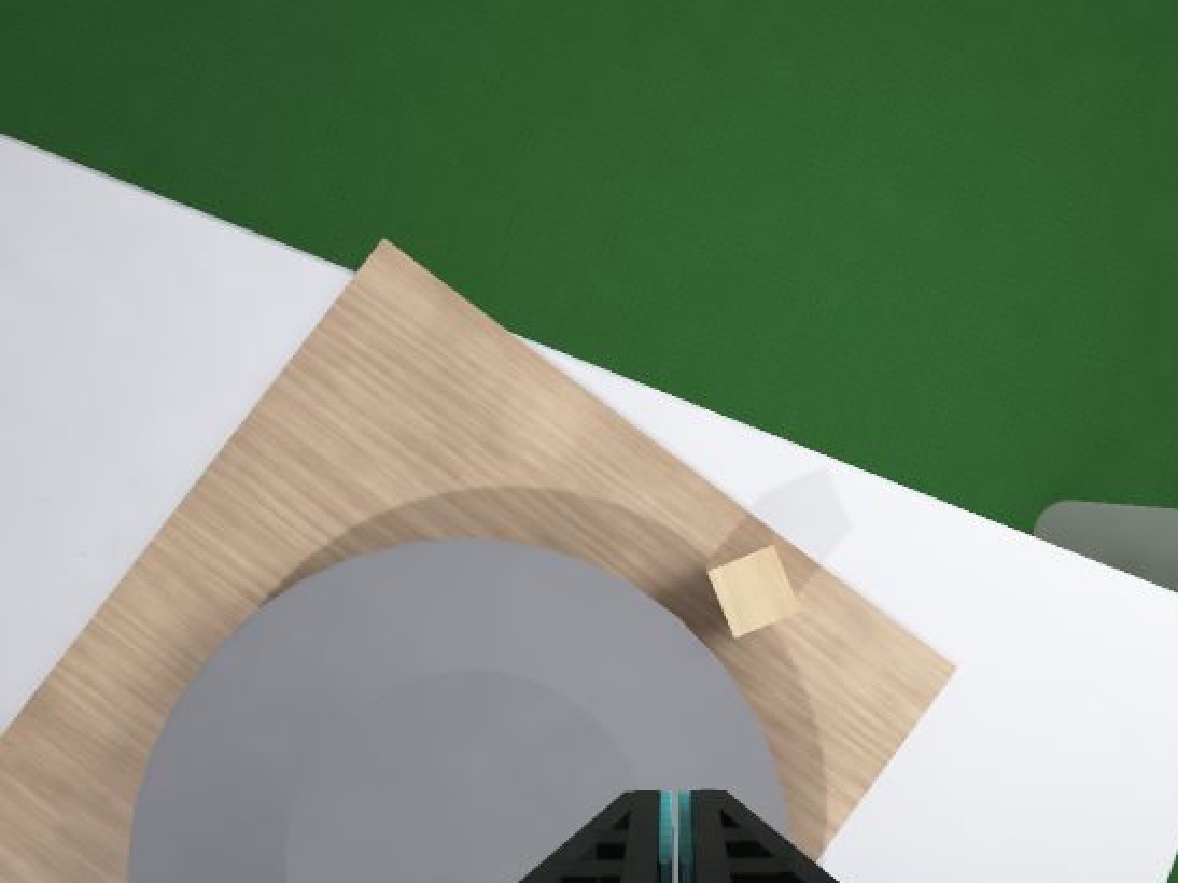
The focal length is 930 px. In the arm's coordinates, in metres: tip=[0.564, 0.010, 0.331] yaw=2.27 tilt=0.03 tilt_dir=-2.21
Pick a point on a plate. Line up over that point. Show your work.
Plate: at (421, 750)
Spot straight below the gripper: (678, 579)
Error right in the picture: about -0.104 m
Error up in the picture: about -0.066 m
Picture right, in the arm's axes = (cos(yaw), sin(yaw)) = (cos(2.27), sin(2.27)) = (-0.644, 0.765)
Picture up, in the arm's axes = (-sin(yaw), cos(yaw)) = (-0.765, -0.644)
Move = error right * picture right + error up * picture up = -0.104 * (-0.644, 0.765) + (-0.066) * (-0.765, -0.644) = (0.117, -0.037) m
New position = tip + move = (0.564, 0.010) + (0.117, -0.037) = (0.681, -0.027) m
Length of the move = sqrt(0.117^2 + (-0.037)^2) = 0.123 m
Lined up already (within 0.02 m)? 0.123 >= 0.02, so no
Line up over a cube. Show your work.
Cube: at (752, 589)
Spot straight below the gripper: (678, 579)
Error right in the picture: about 0.028 m
Error up in the picture: about 0.000 m
Picture right, in the arm's axes = (cos(yaw), sin(yaw)) = (cos(2.27), sin(2.27)) = (-0.644, 0.765)
Picture up, in the arm's axes = (-sin(yaw), cos(yaw)) = (-0.765, -0.644)
Move = error right * picture right + error up * picture up = 0.028 * (-0.644, 0.765) + 0.000 * (-0.765, -0.644) = (-0.018, 0.021) m
New position = tip + move = (0.564, 0.010) + (-0.018, 0.021) = (0.546, 0.031) m
Length of the move = sqrt((-0.018)^2 + 0.021^2) = 0.028 m
Lined up already (within 0.02 m)? 0.028 >= 0.02, so no
